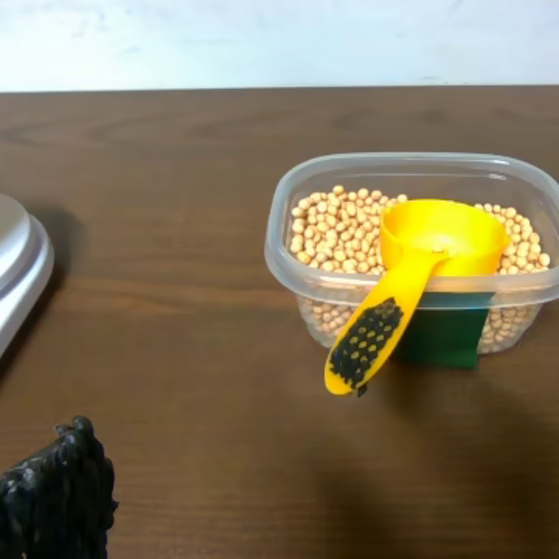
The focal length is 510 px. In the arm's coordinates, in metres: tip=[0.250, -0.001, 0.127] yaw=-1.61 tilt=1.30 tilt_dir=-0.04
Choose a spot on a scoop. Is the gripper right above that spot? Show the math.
Scoop: pixel (423, 255)
Going straight down, the gripper lands: below the image
Error right in the image ≈ 0.038 m
Error up in the image ≈ 0.134 m
Image right, in the arm's axes = (cos(yaw), sin(yaw)) = (cos(-1.61), sin(-1.61)) = (-0.039, -0.999)
Image up, in the arm's axes = (-sin(yaw), cos(yaw)) = (0.999, -0.039)
Move = error right × image right + error up × image up = 0.038 × (-0.039, -0.999) + 0.134 × (0.999, -0.039) = (0.132, -0.043) m
New position = tip + move = (0.250, -0.001) + (0.132, -0.043) = (0.382, -0.044) m
Length of the move = √(0.132² + (-0.043)²) = 0.139 m
Lined up (within 0.02 m)? 0.139 ≥ 0.02, so no
